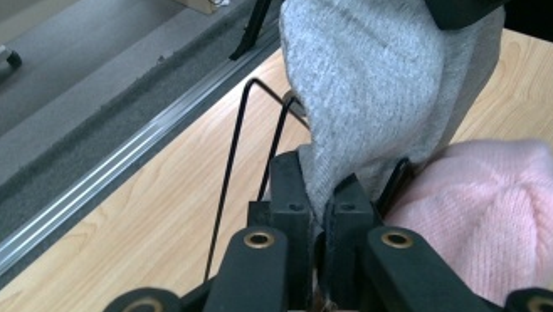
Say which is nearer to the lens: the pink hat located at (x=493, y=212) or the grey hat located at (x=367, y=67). the grey hat
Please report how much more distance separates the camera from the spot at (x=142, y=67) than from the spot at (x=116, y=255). 107.9 centimetres
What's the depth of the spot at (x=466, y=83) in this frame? 16.6 centimetres
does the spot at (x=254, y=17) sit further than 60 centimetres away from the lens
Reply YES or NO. YES
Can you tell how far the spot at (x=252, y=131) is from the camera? 40.9 centimetres
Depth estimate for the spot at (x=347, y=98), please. 9.1 centimetres
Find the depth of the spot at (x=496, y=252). 11.8 centimetres
